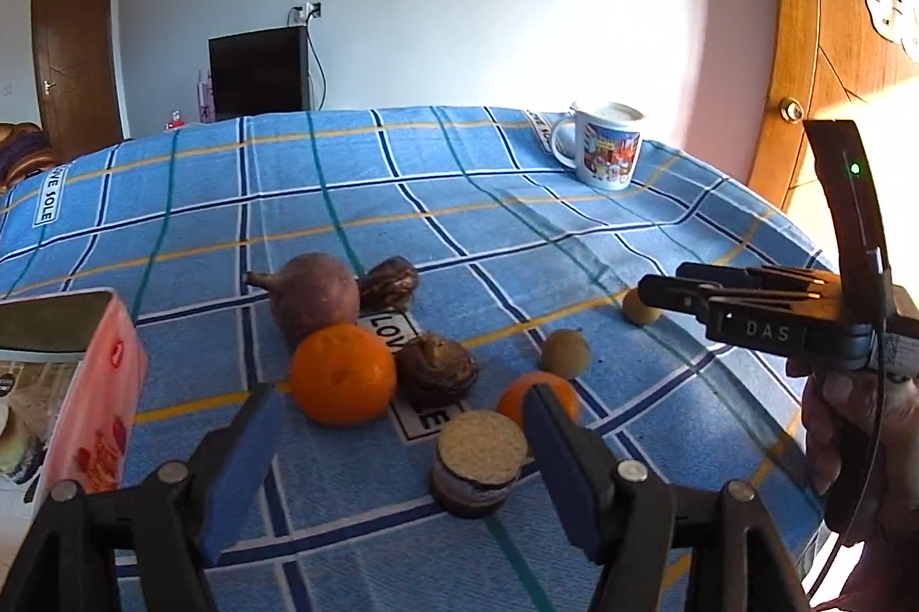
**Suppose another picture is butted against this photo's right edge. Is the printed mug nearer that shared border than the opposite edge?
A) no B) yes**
B) yes

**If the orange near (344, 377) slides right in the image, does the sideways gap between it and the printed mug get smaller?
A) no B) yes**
B) yes

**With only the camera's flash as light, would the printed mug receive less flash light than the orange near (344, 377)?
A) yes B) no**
A) yes

